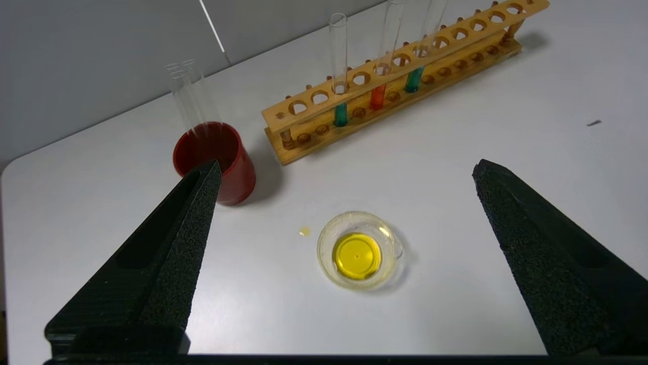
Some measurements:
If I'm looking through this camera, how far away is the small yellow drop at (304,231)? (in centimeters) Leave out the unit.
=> 42.2
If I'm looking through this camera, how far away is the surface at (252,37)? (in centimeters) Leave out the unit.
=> 52.8
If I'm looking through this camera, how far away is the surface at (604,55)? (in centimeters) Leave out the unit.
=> 49.8
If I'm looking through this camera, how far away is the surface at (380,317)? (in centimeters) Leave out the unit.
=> 37.0
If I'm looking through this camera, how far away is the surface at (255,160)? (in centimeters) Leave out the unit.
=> 47.2
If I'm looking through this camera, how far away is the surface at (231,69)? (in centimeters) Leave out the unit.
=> 54.9
